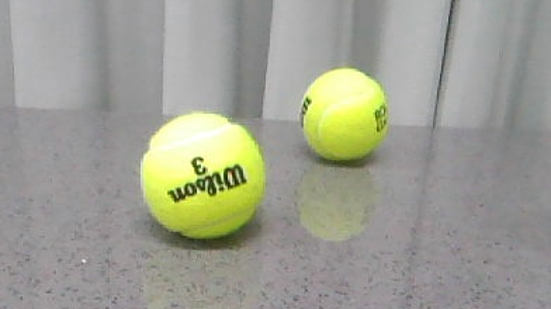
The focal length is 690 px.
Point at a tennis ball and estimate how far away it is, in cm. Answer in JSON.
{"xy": [204, 166], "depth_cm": 35.4}
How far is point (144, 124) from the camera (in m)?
0.63
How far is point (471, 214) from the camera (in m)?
0.44
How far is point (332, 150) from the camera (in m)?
0.52
